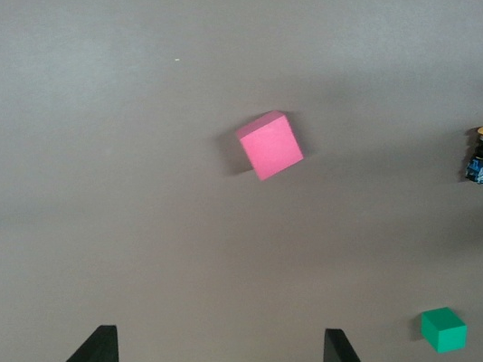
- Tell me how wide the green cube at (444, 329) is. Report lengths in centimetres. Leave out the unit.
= 7
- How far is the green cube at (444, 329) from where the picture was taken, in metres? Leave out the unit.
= 0.58
